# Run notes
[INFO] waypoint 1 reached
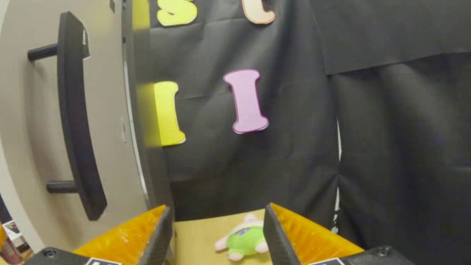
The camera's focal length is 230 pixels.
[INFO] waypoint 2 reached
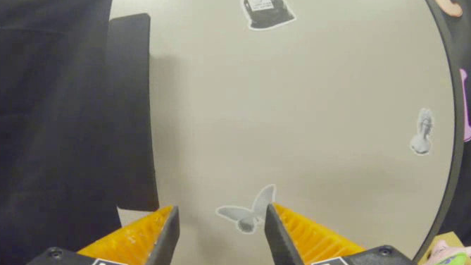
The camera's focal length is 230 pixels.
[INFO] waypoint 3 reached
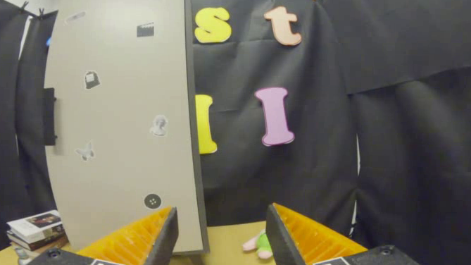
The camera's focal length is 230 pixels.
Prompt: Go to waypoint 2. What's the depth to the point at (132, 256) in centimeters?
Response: around 8.6 centimetres

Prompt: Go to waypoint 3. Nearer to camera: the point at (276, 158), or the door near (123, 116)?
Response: the door near (123, 116)

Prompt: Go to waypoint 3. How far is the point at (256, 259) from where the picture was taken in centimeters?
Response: around 69.3 centimetres

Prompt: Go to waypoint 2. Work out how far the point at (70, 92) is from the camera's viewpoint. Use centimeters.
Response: around 79.1 centimetres

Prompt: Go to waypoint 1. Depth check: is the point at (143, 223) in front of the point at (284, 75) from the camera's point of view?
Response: yep

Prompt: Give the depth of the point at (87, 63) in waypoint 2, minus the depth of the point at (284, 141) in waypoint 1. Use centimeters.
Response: -32.5 centimetres

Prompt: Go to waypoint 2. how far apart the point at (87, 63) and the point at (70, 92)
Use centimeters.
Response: around 16.5 centimetres

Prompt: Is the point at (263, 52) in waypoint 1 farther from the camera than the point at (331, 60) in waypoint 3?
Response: nope

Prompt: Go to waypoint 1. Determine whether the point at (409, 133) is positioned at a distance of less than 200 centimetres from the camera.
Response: yep

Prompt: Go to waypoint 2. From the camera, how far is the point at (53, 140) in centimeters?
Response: around 78.8 centimetres

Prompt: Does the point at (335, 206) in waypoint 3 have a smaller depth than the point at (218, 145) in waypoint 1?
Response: nope

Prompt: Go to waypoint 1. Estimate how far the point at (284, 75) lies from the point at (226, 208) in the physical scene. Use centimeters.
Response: around 81.5 centimetres

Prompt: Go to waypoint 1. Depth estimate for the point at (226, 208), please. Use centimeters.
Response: around 109.0 centimetres

